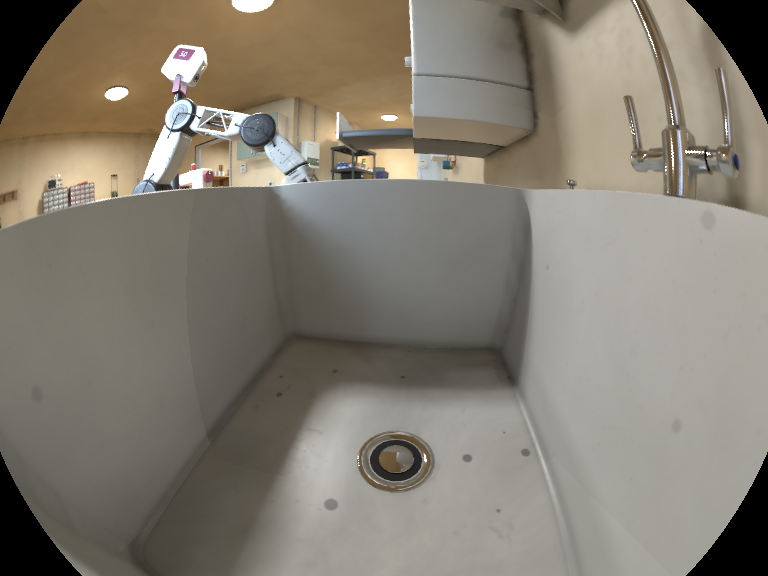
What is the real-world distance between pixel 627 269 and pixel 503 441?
24.9cm

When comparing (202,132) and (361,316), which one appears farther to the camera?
(202,132)

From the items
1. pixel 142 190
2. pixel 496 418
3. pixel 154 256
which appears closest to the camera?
pixel 154 256

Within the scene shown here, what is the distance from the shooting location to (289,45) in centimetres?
137.9

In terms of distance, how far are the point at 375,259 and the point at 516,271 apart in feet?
0.84

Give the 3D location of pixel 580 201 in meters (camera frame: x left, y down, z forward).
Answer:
(-0.233, -0.103, 0.222)

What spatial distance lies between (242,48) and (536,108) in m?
2.44

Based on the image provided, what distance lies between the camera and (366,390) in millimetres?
365

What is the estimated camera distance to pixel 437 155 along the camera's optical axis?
91.49 inches

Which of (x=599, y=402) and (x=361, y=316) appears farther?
(x=361, y=316)

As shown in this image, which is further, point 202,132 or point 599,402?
point 202,132

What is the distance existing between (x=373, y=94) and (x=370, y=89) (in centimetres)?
18.5

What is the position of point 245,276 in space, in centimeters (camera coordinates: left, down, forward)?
(22.3, -1.9, 36.3)

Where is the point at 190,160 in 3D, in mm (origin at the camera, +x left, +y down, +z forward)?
(3314, -2184, 3017)

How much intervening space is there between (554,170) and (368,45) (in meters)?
2.29

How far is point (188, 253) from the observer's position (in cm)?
24.1

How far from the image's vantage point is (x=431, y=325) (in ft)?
1.53

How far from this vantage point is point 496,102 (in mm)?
493

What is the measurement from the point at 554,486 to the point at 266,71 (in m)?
3.32

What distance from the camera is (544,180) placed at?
0.50 meters

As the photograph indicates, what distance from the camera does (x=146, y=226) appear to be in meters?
0.17

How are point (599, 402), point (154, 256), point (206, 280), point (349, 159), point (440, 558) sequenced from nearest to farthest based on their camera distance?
1. point (440, 558)
2. point (599, 402)
3. point (154, 256)
4. point (206, 280)
5. point (349, 159)

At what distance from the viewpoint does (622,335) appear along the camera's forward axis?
14.9cm
